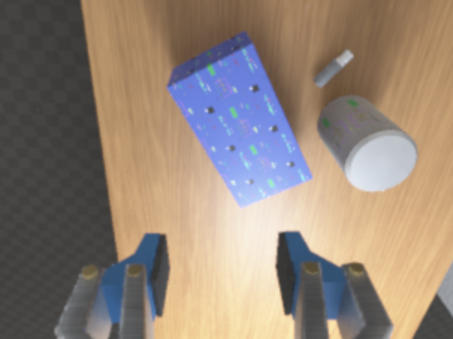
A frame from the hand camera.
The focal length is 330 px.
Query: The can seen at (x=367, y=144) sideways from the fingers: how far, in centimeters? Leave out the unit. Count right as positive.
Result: 14.5
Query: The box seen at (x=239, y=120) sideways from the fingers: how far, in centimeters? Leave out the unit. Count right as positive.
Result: 2.1
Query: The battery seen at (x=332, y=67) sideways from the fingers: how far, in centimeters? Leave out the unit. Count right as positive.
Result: 13.2
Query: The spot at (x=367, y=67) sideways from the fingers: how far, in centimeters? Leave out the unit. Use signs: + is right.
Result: 17.9
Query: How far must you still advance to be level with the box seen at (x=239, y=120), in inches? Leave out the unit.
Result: 8.9
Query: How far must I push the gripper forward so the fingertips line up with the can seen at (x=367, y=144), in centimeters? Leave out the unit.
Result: 19.0
